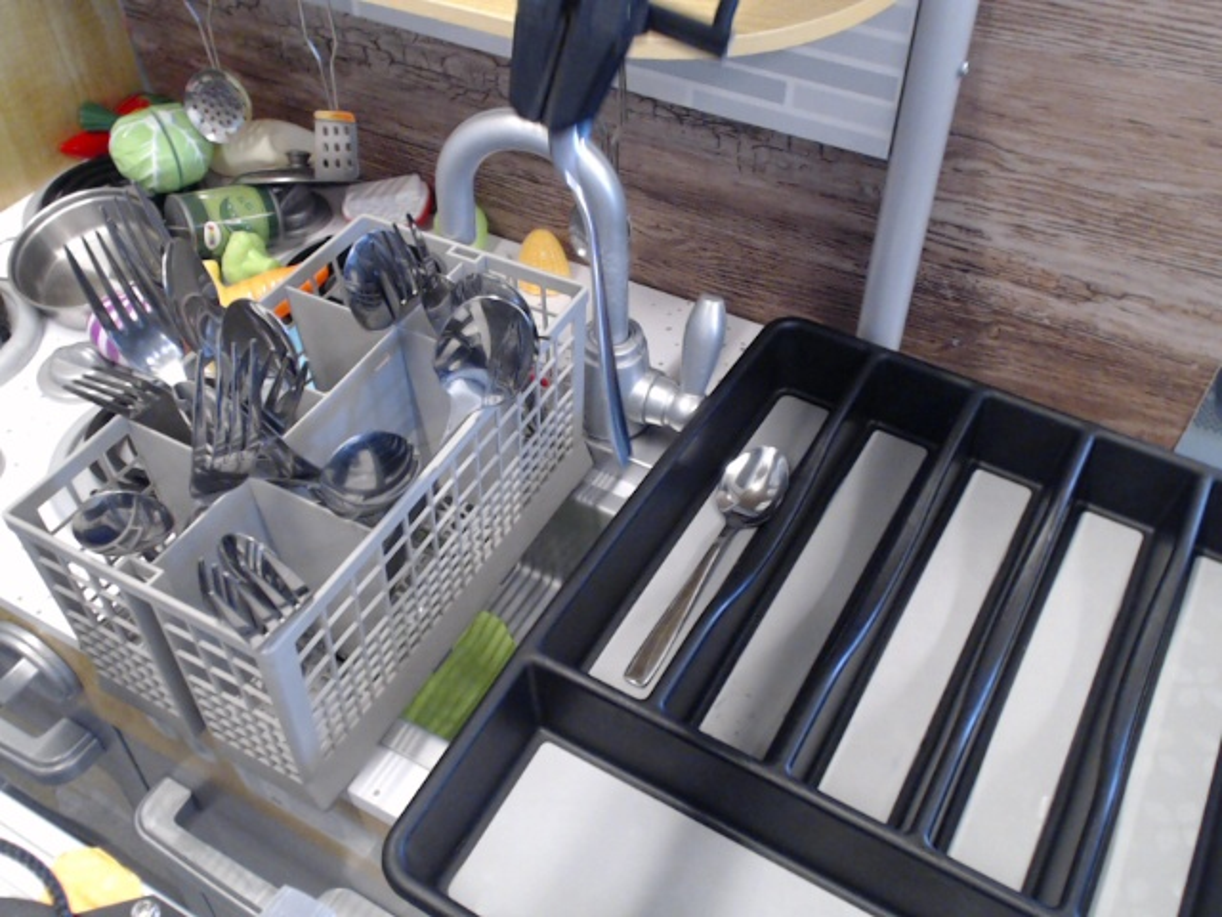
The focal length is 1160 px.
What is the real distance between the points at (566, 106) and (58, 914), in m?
0.27
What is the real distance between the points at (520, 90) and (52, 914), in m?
0.27
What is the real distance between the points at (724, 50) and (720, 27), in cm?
0.8
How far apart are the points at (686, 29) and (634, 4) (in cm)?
1.8
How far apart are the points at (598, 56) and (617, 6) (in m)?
0.02
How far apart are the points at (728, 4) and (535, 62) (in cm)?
6.4
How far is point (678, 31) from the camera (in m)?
0.37
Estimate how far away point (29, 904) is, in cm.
26.2
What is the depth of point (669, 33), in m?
0.37
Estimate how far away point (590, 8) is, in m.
0.36
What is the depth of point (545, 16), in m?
0.37
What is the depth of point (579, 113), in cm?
37.8
